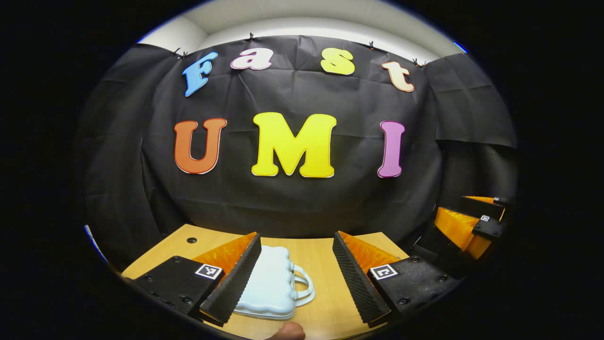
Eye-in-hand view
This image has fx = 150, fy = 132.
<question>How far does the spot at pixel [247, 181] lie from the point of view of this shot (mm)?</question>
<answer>580</answer>
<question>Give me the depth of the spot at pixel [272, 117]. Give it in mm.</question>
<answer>569</answer>
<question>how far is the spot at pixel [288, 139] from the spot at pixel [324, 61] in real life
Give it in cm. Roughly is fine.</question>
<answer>54</answer>
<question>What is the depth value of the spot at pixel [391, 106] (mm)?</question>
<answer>610</answer>
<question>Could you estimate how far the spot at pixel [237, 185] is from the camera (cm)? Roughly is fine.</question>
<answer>58</answer>
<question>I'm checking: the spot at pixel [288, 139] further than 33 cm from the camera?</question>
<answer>Yep</answer>
